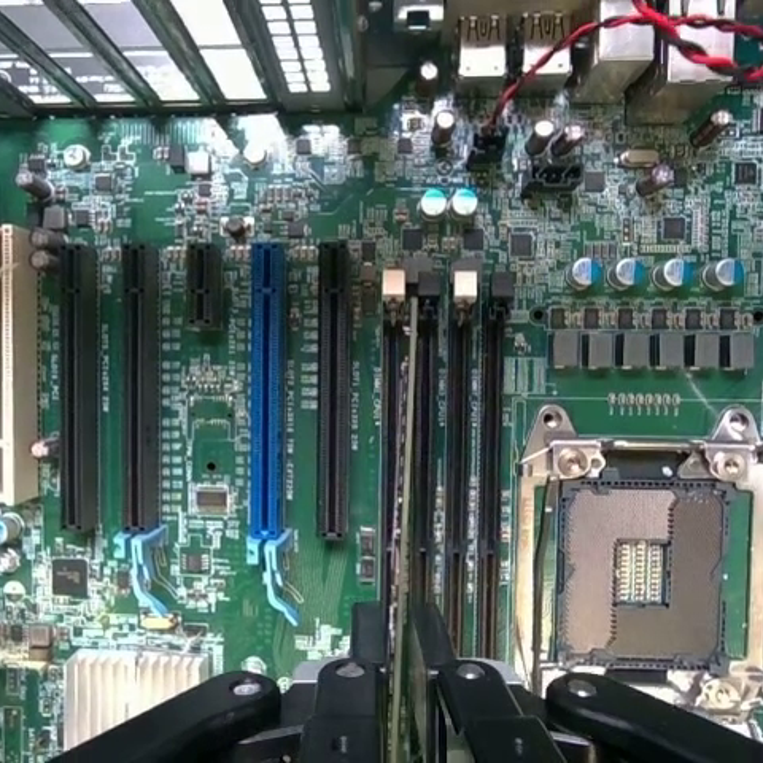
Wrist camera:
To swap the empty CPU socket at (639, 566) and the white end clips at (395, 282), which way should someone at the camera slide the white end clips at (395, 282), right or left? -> Right
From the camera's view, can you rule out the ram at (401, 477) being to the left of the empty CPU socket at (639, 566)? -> No
